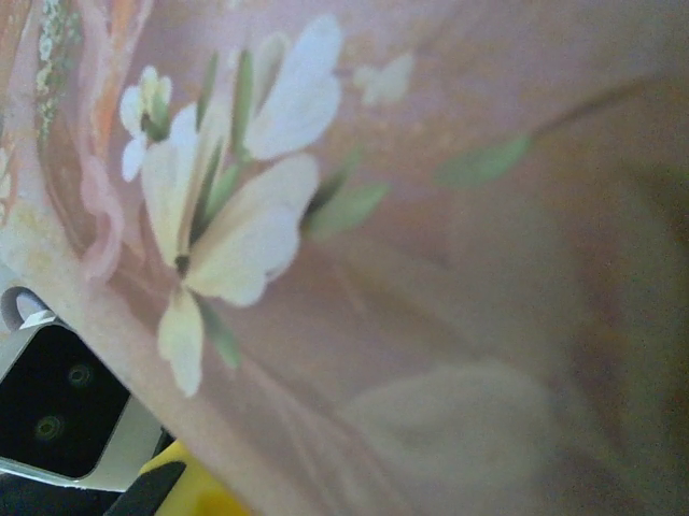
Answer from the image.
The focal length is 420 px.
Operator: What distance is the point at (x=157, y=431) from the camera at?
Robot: 16.3cm from the camera.
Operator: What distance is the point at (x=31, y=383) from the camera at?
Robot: 12.7cm from the camera.
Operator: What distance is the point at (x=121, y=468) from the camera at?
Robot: 14.8cm from the camera.
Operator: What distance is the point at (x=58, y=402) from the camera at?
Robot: 13.2cm from the camera.
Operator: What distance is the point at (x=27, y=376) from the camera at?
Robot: 12.7cm from the camera.
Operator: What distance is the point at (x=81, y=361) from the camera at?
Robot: 14.0cm from the camera.
